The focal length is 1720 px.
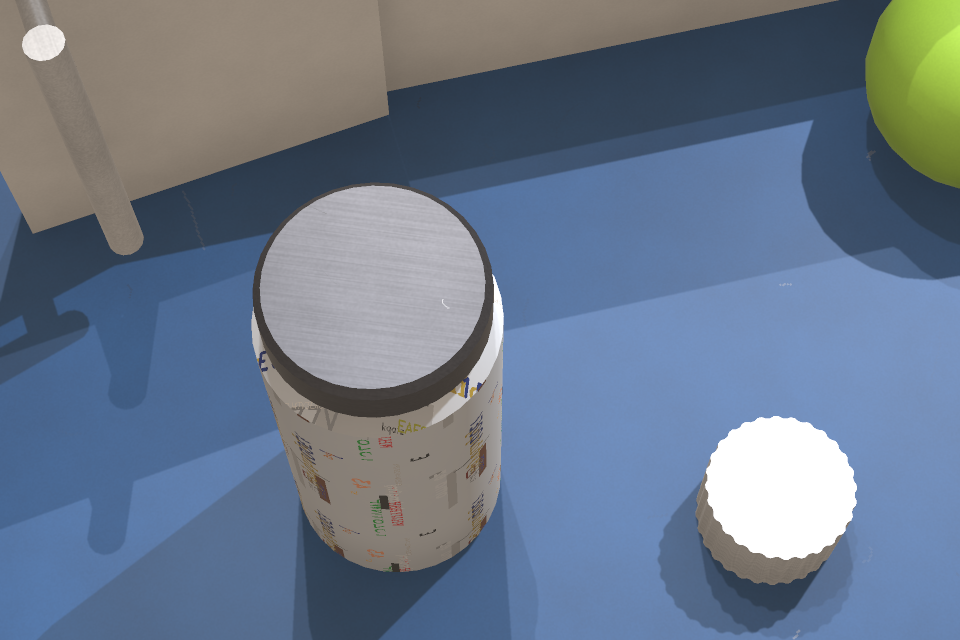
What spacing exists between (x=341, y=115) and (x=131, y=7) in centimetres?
10.7

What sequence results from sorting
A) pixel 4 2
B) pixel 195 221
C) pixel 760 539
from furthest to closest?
pixel 195 221 → pixel 760 539 → pixel 4 2

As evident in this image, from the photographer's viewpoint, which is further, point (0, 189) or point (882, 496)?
point (0, 189)

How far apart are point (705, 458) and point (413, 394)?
165 mm

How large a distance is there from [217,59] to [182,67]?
0.011 metres

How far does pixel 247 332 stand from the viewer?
555 mm

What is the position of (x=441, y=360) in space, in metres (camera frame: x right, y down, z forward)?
(-0.009, 0.009, 0.399)

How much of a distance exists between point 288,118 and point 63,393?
115 mm

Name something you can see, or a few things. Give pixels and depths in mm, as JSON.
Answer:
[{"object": "jar", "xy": [384, 371], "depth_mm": 398}]

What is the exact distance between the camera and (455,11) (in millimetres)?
559

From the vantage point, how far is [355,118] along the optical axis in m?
0.580

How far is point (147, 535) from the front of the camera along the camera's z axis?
52.7 cm

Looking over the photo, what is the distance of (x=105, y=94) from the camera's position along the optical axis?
515 mm

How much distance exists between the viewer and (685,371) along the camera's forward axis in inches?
21.62

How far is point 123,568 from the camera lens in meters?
0.523

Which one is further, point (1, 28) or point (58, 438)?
point (58, 438)

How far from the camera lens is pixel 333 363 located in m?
0.398

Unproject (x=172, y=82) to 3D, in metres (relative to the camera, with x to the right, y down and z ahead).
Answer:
(-0.094, -0.072, 0.523)
